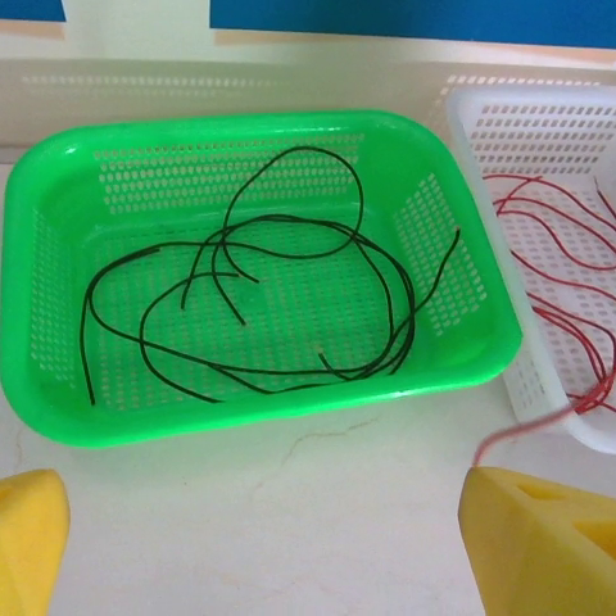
(1) In this image, is the green basket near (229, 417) less than 13 cm from the tips of the fingers? Answer yes or no.
Solution: No.
